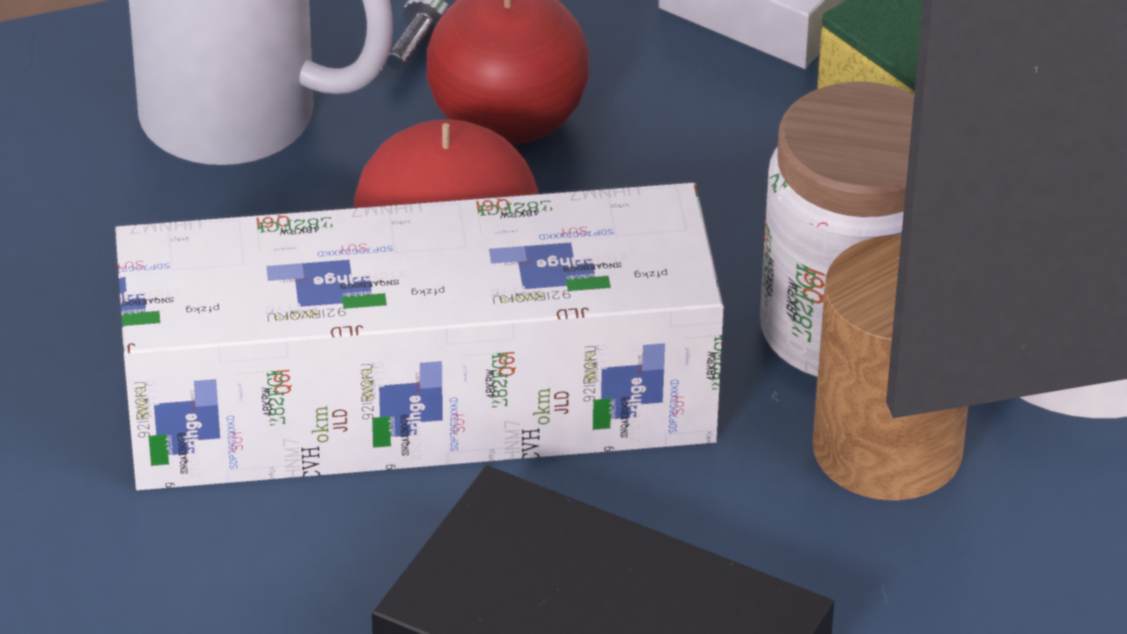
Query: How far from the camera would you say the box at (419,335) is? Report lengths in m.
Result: 1.40
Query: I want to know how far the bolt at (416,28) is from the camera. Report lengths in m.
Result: 1.61
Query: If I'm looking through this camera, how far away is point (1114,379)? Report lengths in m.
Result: 1.36
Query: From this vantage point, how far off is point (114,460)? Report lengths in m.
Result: 1.45
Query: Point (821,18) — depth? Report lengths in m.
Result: 1.61
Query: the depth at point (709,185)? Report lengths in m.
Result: 1.56
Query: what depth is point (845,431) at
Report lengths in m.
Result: 1.43
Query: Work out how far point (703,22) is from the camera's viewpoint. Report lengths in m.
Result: 1.63
